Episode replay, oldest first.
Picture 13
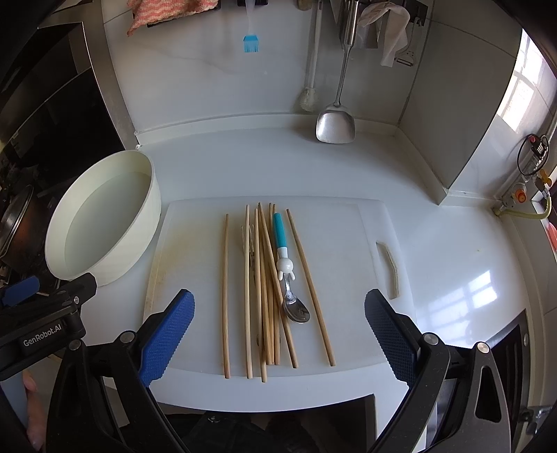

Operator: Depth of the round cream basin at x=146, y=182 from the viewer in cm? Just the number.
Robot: 36.4
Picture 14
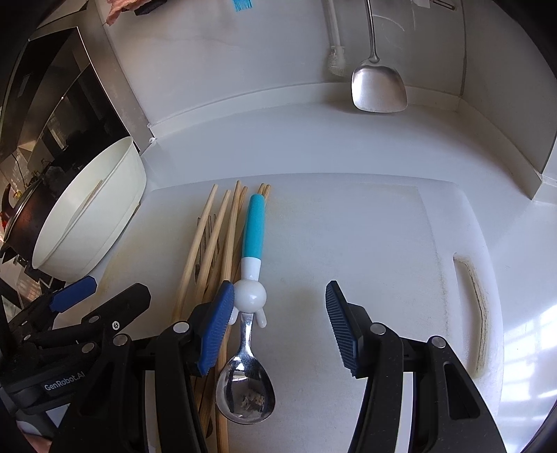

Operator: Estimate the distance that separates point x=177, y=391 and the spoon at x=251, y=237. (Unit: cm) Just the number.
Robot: 11.3
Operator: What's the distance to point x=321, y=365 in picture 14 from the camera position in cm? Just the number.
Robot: 11.0
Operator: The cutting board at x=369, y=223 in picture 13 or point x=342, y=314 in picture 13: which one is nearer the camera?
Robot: point x=342, y=314 in picture 13
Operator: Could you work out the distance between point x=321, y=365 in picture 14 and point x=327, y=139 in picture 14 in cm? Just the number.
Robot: 25.5
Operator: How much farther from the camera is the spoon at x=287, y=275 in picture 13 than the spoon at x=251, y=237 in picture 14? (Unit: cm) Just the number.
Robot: 13.7
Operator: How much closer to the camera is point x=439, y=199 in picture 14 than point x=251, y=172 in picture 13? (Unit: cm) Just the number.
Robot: 24.8
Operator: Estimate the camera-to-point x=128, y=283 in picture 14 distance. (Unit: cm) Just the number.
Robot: 17.7
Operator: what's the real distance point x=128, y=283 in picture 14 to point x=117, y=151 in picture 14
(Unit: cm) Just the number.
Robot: 31.9
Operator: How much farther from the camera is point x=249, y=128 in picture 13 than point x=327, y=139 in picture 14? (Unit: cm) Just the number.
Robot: 23.8
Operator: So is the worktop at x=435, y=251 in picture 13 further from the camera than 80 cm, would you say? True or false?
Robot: false
